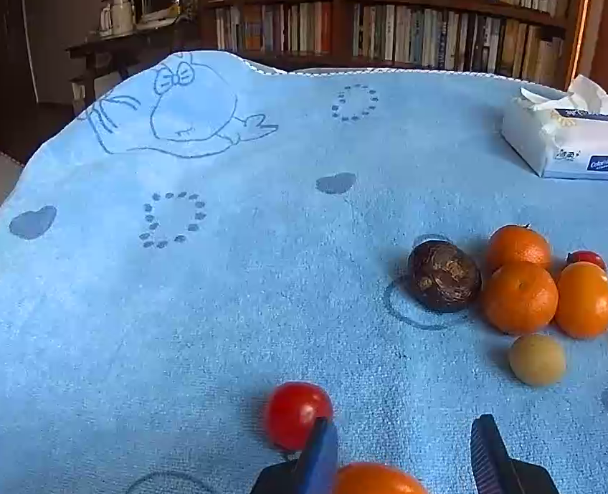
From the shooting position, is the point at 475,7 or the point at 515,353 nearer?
the point at 515,353

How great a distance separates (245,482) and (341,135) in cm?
32.6

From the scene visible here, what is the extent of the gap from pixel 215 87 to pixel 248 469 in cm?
37.0

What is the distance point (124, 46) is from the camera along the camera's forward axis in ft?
6.62

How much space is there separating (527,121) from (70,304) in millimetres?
386

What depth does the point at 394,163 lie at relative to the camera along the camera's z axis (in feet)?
1.18

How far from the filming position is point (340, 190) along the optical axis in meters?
0.33

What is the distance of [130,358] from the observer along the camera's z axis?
0.707ft

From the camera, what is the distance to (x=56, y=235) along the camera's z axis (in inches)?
10.02

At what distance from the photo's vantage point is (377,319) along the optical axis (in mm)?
226

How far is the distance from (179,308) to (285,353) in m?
0.07

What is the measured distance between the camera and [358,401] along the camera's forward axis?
7.44 inches

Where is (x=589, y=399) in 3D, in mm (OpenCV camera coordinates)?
(137, 72, 172)

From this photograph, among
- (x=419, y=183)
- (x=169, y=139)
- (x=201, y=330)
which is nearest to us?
(x=201, y=330)

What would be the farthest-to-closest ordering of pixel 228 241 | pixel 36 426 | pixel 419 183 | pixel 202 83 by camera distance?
pixel 202 83
pixel 419 183
pixel 228 241
pixel 36 426

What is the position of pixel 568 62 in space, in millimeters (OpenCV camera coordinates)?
(728, -579, 1048)

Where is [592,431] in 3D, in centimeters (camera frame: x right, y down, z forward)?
(13.0, 8.3, 15.7)

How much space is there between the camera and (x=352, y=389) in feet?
0.64

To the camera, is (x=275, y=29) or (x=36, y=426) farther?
(x=275, y=29)

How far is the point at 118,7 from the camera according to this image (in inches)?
84.01

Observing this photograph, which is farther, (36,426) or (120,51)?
(120,51)

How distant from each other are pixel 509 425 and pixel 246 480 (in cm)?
11.8

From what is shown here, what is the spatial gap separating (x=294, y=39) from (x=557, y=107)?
1.56m
